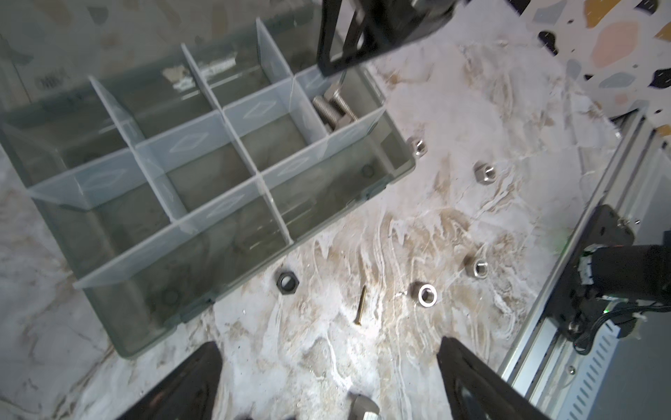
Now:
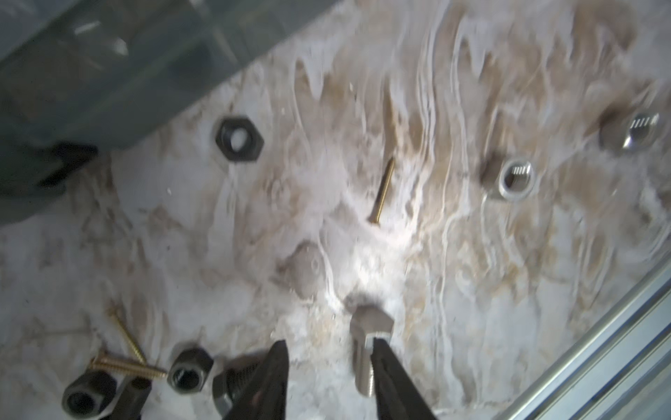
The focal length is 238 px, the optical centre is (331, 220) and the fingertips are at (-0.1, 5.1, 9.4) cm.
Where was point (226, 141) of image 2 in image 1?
[280, 282]
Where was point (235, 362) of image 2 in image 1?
out of view
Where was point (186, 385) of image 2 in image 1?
out of view
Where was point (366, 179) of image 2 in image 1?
[352, 298]
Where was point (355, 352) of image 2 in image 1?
[350, 414]
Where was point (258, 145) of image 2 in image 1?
[296, 284]
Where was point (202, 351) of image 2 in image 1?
out of view
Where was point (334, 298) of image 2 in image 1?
[337, 374]
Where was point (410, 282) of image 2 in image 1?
[381, 360]
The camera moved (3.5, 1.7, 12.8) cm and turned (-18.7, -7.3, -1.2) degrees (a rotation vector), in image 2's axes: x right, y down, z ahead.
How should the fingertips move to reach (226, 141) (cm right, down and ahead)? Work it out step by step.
Same point in image 1: (280, 282)
Lens distortion: small
Corrected for the turn = (280, 282) rotated by (18.7, 7.3, 1.2) degrees = (312, 202)
Disparity in x = 312 - 226 = 86 px
Pixels from centre = 312 - 331 = -19 px
Depth = (focal length * move right - pixels from centre * move ahead) / disparity = (238 * 3.5 - (-19) * 12.8) / 86 = (833 - (-243.2)) / 86 = 1076.2 / 86 = 12.5 cm
Right of the camera ~ -5.6 cm
Down from the camera ~ -3.9 cm
Offset = (right, down, depth) - fingertips = (-5.6, -3.9, 12.5) - (-0.1, 5.1, 9.4) = (-5.5, -9.0, 3.1) cm
Between the fingers? no
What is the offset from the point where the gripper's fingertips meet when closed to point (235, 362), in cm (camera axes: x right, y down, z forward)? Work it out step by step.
Same point in image 1: out of view, so can't triangulate
Estimated depth ~ 15.2 cm
Right of the camera ~ -6.2 cm
Down from the camera ~ 8.5 cm
Offset = (right, down, depth) - fingertips = (-6.2, 8.5, 15.2) - (-0.1, 5.1, 9.4) = (-6.1, 3.4, 5.8) cm
Between the fingers? no
